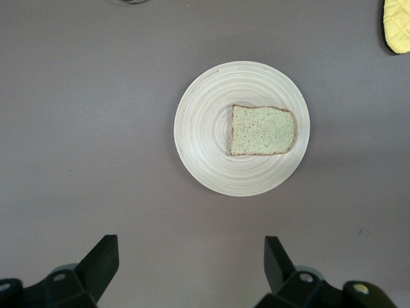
As the crow flies, pixel (234, 30) to the plate at (205, 144) is 267 millimeters.
The camera sees pixel (267, 220) at a depth of 628 millimeters.
As far as I can tell, the plate at (205, 144) is 587 millimeters from the camera.
Pixel (234, 30) has a depth from the camera of 560 millimeters.
The depth of pixel (223, 61) is 574 millimeters.
The estimated depth of pixel (346, 18) from the camera is 542 millimeters.
